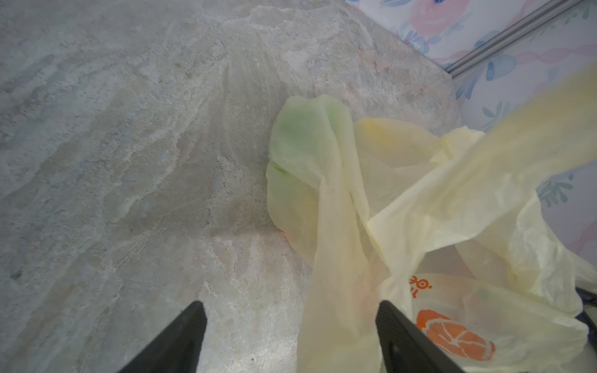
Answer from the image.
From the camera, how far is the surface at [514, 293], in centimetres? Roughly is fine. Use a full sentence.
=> The camera sees the surface at [514, 293] at a depth of 18 cm.
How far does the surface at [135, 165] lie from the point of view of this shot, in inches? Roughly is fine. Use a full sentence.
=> The estimated depth of the surface at [135, 165] from the camera is 7 in.
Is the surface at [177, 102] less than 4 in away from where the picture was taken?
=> No.
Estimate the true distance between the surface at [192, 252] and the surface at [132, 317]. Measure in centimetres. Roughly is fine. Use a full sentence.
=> The segment joining the surface at [192, 252] and the surface at [132, 317] has a length of 6 cm.
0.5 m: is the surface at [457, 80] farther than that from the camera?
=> Yes.
